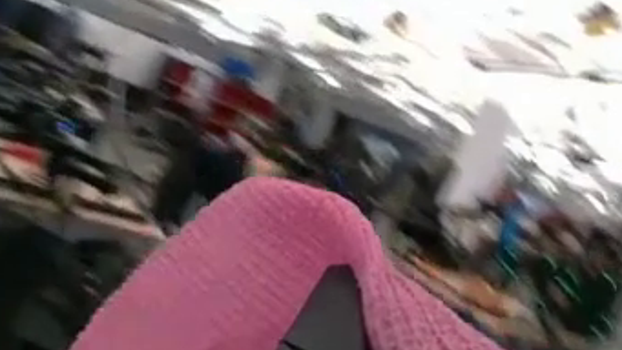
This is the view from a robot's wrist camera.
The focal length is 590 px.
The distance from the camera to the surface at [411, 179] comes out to 4.46 meters.
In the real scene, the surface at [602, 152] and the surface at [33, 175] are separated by 3.84 meters, point to point.
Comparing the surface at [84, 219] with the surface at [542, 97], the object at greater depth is the surface at [542, 97].
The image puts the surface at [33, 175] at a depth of 2.10 meters.
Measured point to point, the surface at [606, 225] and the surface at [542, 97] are 1.04 meters apart.
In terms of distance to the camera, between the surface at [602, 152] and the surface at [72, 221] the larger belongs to the surface at [602, 152].
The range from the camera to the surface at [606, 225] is 4.30 meters.
